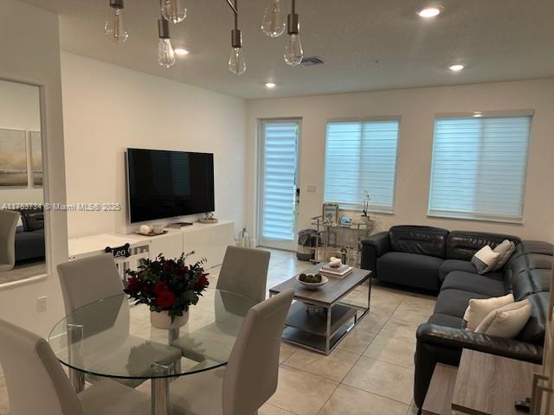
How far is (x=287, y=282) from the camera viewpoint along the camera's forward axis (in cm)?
357

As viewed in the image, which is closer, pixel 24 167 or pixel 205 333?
pixel 205 333

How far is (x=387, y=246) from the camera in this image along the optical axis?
5211 mm

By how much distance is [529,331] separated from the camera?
2168mm

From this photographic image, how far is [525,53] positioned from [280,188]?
160 inches

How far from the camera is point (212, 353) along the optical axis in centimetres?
194

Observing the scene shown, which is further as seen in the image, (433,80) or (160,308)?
(433,80)

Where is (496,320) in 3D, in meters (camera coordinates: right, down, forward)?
(1.31, 0.67, 2.22)

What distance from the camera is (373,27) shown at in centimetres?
303

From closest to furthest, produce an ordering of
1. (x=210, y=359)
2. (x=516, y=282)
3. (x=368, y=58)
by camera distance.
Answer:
1. (x=210, y=359)
2. (x=516, y=282)
3. (x=368, y=58)

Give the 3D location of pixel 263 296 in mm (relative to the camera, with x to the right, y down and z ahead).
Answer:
(-101, 669, 2812)

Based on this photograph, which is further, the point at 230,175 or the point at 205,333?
the point at 230,175

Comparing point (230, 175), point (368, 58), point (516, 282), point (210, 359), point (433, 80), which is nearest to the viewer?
point (210, 359)

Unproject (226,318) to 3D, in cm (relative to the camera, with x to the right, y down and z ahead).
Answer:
(-32, 70, 234)

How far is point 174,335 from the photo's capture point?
2.06m

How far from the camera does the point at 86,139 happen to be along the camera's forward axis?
4086 mm

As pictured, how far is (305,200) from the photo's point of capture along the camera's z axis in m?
6.39

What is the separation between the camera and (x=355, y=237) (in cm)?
594

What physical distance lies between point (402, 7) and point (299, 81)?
2512 mm

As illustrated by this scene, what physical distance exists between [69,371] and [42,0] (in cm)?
258

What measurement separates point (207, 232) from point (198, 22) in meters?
2.95

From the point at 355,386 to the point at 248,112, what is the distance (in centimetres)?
514

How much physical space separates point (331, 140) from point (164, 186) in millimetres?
2752
